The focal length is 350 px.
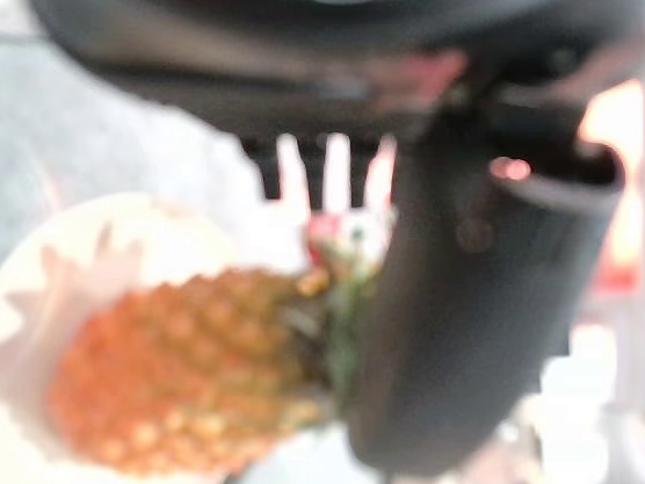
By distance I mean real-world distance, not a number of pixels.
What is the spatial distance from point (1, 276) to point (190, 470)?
0.10 metres

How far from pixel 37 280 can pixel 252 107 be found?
13.9cm

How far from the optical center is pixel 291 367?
13.2 cm

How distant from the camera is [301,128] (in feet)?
0.22

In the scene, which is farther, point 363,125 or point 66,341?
point 66,341

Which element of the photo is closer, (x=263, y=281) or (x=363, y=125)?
(x=363, y=125)

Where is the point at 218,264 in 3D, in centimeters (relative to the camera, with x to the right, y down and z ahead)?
(-6.7, 1.4, 23.3)

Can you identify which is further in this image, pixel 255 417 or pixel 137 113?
pixel 137 113

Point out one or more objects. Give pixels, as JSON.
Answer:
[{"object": "pineapple", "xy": [174, 381]}]

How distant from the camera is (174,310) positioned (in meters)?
0.14

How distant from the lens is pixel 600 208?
45mm

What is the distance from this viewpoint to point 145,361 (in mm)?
139

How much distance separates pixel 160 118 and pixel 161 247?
0.08m

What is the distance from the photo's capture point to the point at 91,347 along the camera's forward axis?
14.8cm

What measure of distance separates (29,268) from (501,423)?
0.17 metres

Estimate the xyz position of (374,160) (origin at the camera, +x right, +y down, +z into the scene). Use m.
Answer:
(0.017, -0.026, 0.114)

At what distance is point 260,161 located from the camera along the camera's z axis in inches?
4.87

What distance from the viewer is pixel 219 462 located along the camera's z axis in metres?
0.14
